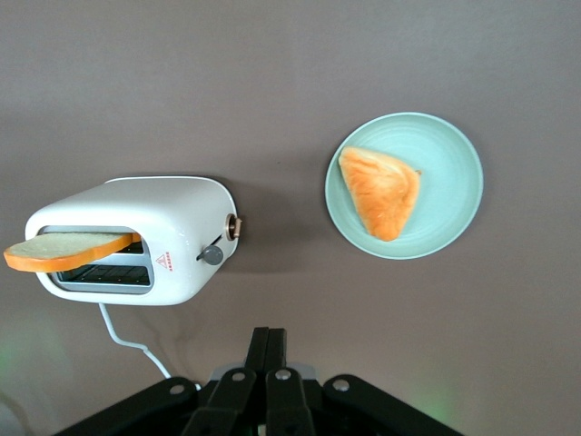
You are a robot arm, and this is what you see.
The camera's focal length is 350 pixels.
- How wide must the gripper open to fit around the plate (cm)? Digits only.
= 20.4
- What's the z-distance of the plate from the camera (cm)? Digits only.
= 45.3
